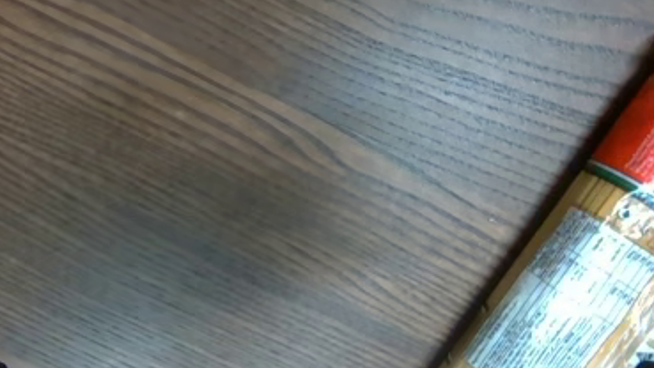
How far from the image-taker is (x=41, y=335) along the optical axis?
0.260 metres

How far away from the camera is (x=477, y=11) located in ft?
0.802

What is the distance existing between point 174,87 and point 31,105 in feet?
0.202

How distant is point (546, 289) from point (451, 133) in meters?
0.076

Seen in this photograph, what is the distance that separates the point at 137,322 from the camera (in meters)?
0.261

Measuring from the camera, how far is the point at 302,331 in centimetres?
26.7

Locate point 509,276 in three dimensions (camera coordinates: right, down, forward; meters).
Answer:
(0.080, 0.041, 0.256)

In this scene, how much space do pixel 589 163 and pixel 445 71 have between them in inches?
2.85

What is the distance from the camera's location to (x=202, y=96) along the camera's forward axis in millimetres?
244

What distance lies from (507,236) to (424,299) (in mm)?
48

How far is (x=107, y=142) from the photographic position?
0.245m

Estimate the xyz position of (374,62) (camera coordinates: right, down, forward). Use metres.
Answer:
(0.020, -0.051, 0.246)

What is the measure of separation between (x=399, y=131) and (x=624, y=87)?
100 millimetres

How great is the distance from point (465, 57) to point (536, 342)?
0.123m

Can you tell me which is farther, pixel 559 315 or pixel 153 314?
pixel 153 314

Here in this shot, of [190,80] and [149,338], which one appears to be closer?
[190,80]

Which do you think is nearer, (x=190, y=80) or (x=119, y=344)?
(x=190, y=80)

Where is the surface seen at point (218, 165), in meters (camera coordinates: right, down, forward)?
(-0.047, -0.008, 0.250)

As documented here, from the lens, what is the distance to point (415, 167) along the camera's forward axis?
0.255 meters

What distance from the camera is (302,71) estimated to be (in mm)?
245

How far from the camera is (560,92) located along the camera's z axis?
0.253 meters
